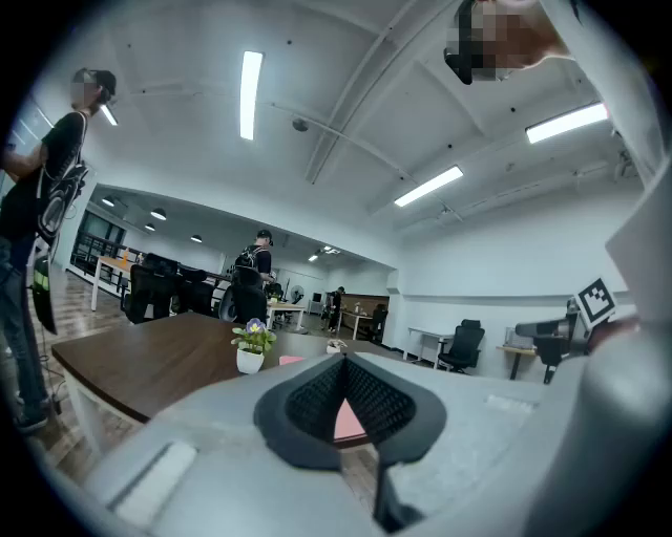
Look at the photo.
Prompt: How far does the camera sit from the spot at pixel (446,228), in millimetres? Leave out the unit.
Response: 2993

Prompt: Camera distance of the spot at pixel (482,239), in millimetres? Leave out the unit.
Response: 2241

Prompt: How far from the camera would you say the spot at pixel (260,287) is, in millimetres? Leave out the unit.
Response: 1095

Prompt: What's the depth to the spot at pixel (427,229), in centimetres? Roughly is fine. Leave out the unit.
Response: 347

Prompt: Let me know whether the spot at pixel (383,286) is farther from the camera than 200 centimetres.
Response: yes

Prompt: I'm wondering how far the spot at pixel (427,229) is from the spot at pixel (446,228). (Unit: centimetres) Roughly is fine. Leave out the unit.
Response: 52

